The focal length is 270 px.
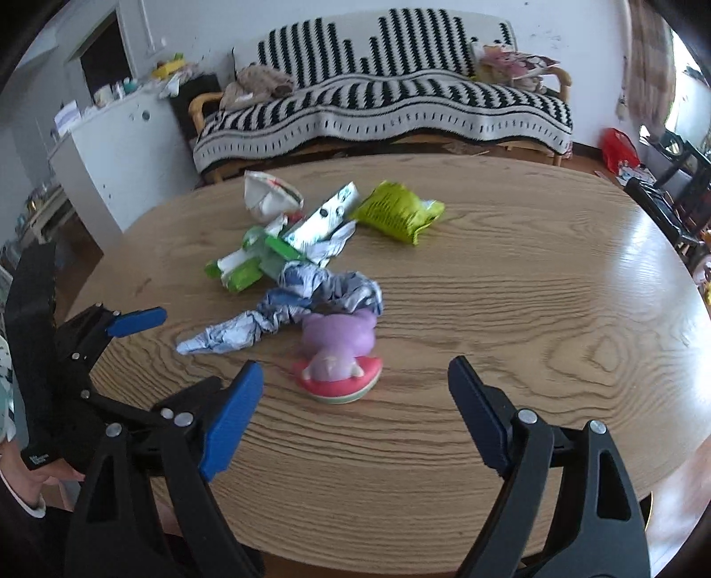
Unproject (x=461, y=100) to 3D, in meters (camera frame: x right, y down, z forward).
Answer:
(0.384, -0.701, 0.763)

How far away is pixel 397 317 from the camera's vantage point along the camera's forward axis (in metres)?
0.233

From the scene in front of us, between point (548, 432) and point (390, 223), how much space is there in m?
0.250

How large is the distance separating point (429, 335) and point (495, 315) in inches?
2.52

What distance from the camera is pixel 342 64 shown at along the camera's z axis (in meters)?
1.062

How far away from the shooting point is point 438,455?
15.6 cm

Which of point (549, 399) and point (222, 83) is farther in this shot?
point (222, 83)

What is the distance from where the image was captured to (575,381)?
0.163 m

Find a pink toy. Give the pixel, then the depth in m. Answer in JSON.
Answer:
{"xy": [337, 356], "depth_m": 0.173}

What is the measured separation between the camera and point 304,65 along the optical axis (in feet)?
3.531

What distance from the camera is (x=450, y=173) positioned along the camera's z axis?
382 millimetres

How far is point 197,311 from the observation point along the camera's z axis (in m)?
0.273

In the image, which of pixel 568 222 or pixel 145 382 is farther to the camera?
pixel 568 222

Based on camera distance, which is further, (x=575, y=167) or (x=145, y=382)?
(x=575, y=167)

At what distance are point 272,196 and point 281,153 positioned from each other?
812 mm

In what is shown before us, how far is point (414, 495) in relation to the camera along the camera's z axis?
140mm

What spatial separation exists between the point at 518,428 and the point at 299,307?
0.189 metres

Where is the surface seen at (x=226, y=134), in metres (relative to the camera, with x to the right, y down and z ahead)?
(-0.545, -0.656, 0.910)
